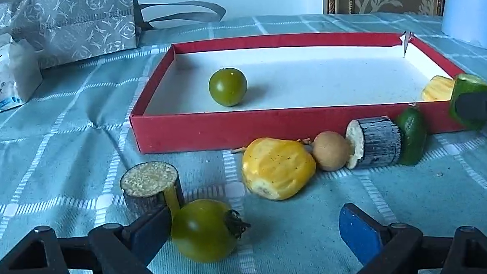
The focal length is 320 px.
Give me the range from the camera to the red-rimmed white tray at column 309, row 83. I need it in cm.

~32.9 cm.

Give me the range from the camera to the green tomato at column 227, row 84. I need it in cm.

~27.5 cm.

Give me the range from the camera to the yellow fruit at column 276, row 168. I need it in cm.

~19.0 cm.

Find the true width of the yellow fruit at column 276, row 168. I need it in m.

~0.046 m.

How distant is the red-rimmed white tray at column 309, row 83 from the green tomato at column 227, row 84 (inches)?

~3.9 in.

